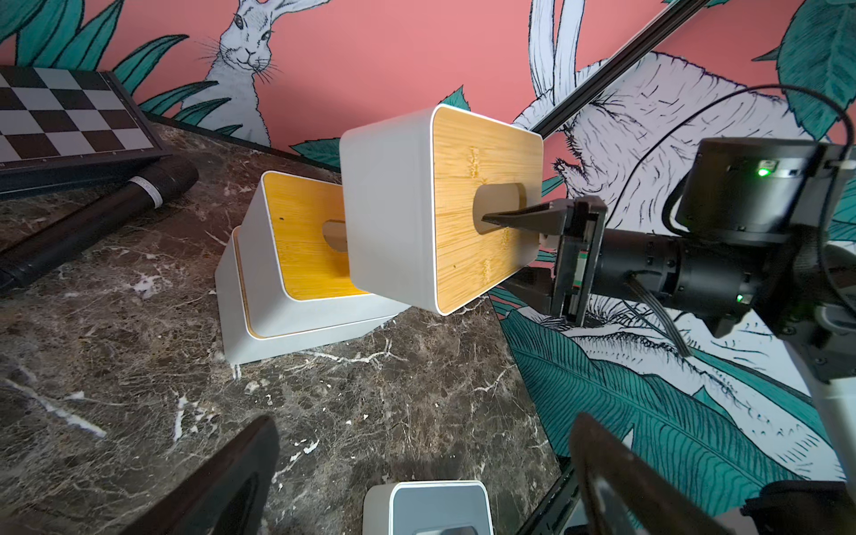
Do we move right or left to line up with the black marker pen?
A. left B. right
A. left
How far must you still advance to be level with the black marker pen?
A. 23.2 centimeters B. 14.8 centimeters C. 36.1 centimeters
A. 23.2 centimeters
